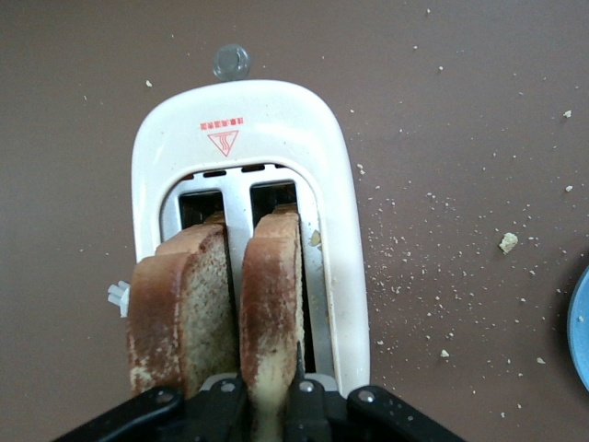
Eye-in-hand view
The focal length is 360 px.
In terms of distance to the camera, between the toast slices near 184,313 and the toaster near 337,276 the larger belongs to the toaster.
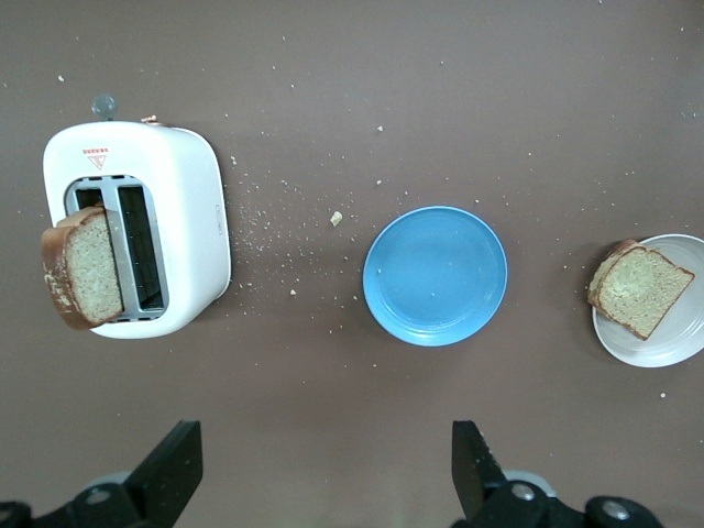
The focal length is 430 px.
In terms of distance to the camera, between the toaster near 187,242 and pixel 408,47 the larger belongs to pixel 408,47.
